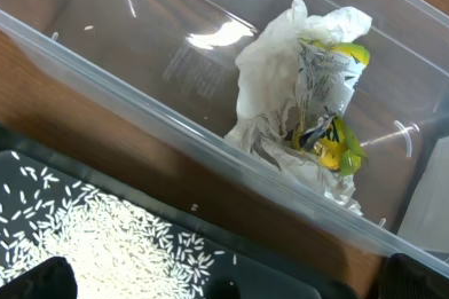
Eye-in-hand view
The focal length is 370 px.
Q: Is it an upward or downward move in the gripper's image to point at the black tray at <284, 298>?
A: down
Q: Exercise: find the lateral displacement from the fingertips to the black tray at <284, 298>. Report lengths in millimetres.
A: right: 41 mm
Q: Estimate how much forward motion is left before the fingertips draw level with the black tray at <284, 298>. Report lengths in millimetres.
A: about 112 mm
